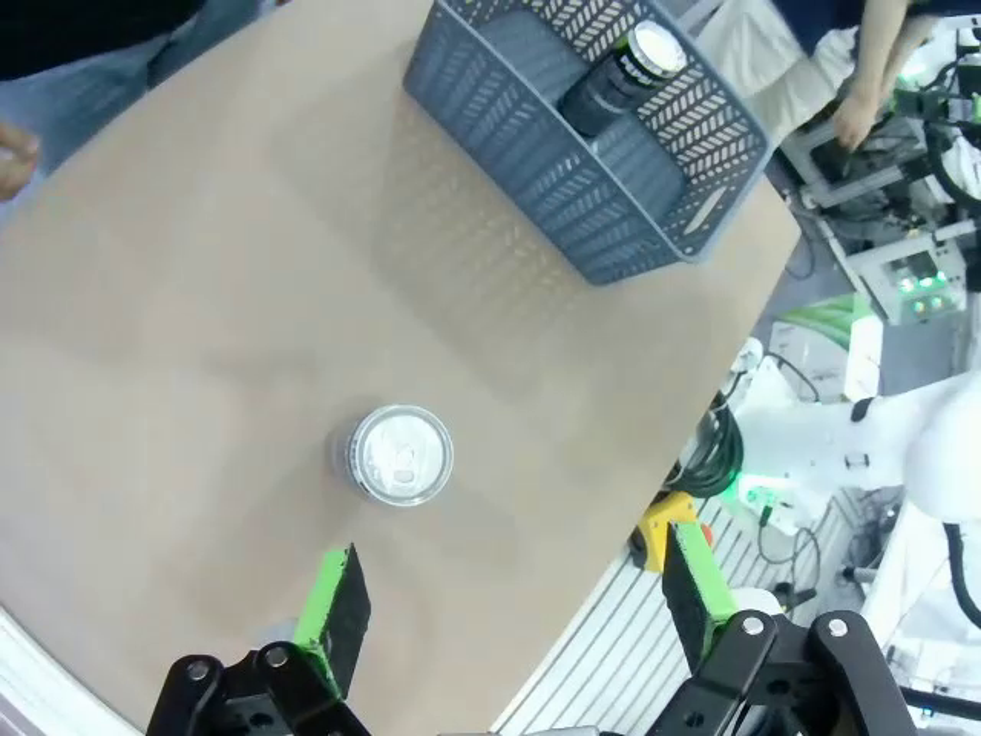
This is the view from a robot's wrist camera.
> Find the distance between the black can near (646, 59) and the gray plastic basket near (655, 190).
0.129 meters
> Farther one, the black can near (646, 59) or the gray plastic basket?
the gray plastic basket
